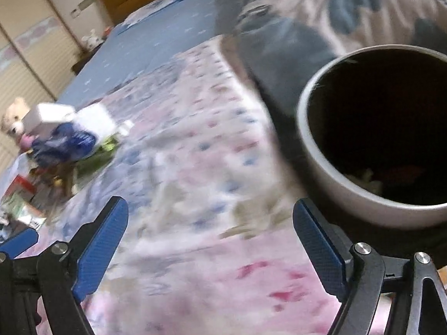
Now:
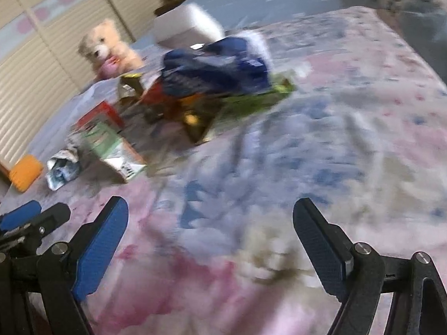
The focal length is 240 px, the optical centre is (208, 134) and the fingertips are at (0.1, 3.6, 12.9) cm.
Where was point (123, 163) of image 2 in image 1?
[31, 219]
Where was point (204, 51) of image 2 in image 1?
[52, 135]
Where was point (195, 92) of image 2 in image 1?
[54, 164]
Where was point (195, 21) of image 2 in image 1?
[41, 117]
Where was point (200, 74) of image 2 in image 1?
[51, 153]
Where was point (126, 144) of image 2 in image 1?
[29, 205]
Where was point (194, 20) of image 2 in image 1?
[41, 116]
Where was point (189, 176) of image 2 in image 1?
[65, 220]
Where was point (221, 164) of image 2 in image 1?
[80, 208]
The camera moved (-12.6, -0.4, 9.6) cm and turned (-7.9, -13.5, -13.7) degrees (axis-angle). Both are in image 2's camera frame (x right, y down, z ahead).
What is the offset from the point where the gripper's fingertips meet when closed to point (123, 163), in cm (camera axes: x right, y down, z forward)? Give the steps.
Match in image 1: (31, 219)
Lens distortion: too large to triangulate
Depth ≈ 24.8 cm
Right of the camera ≈ -9.3 cm
Down from the camera ≈ 3.1 cm
Offset = (right, down, depth) − fingertips = (-9.3, 3.1, 24.8) − (0.1, 3.6, 12.9) = (-9.4, -0.5, 11.9) cm
Between the fingers? no
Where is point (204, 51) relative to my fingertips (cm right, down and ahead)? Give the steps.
Match in image 1: (52, 135)
Lens distortion: too large to triangulate
Depth ≈ 20.1 cm
Right of the camera ≈ -0.4 cm
Down from the camera ≈ -7.3 cm
Offset = (right, down, depth) − fingertips = (-0.4, -7.3, 20.1) − (0.1, 3.6, 12.9) = (-0.5, -10.9, 7.2) cm
Between the fingers? no
